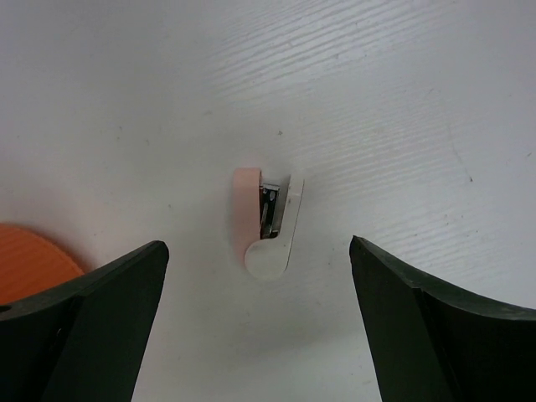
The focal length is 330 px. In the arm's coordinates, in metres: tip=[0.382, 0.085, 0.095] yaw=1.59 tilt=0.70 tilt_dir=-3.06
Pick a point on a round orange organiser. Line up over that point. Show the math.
Round orange organiser: pixel (34, 265)
Where the gripper would land: (265, 221)
Gap right in the image ≈ -0.131 m
Gap up in the image ≈ -0.021 m
Image right, in the arm's axes = (cos(yaw), sin(yaw)) = (cos(1.59), sin(1.59)) = (-0.019, 1.000)
Image up, in the arm's axes = (-sin(yaw), cos(yaw)) = (-1.000, -0.019)
Move = gap right × image right + gap up × image up = -0.131 × (-0.019, 1.000) + (-0.021) × (-1.000, -0.019) = (0.023, -0.131) m
Goal = tip + move = (0.382, 0.085) + (0.023, -0.131) = (0.405, -0.046) m
Length of the move = √(0.023² + (-0.131)²) = 0.133 m
Lined up before moving (within 0.02 m)? 0.133 ≥ 0.02, so no
